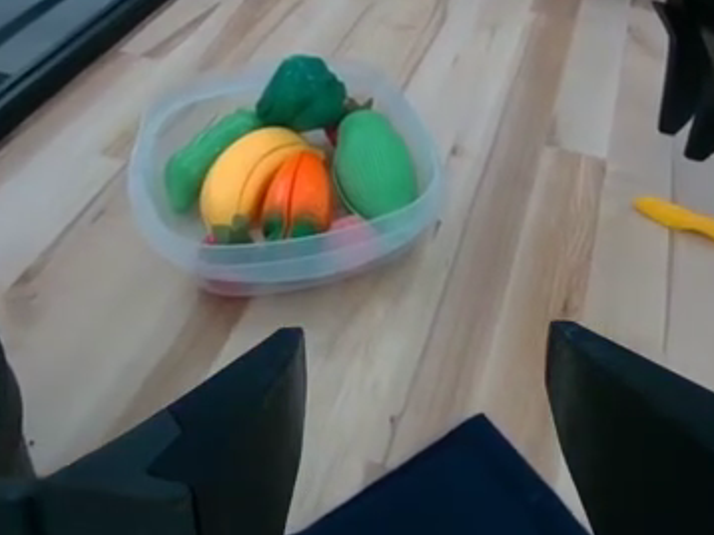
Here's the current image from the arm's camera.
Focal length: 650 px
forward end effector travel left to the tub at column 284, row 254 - 8.1 in
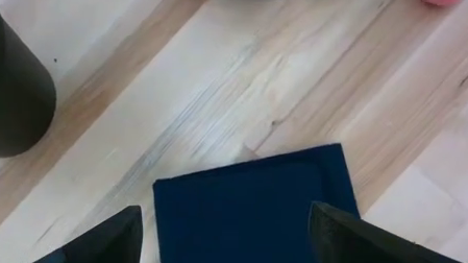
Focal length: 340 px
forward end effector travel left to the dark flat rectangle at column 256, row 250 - 3.1 in
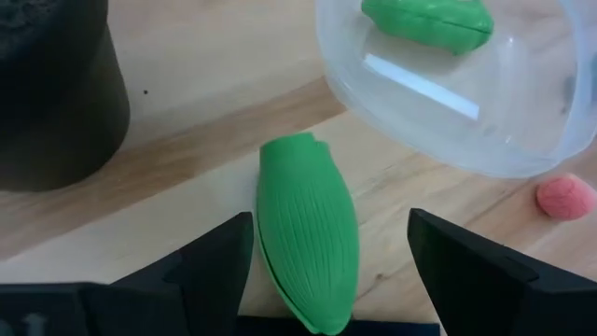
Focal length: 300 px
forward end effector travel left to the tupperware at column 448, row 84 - 4.9 in
